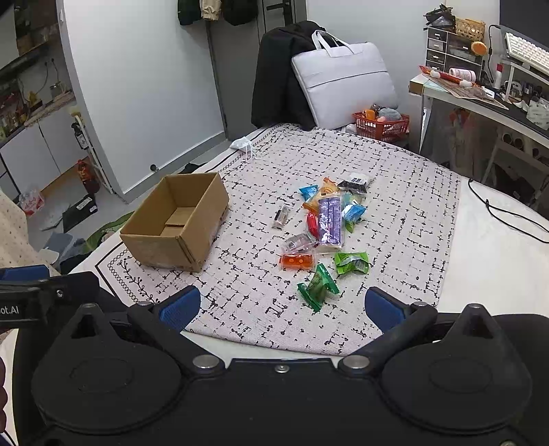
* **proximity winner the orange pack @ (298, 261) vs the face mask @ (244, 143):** orange pack
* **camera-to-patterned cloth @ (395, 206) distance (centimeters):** 52.5
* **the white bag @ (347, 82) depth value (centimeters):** 76.9
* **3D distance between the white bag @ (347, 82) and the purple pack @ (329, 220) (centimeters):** 58.9
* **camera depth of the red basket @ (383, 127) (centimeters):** 71.5
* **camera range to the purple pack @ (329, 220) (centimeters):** 46.5
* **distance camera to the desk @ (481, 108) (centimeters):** 45.9
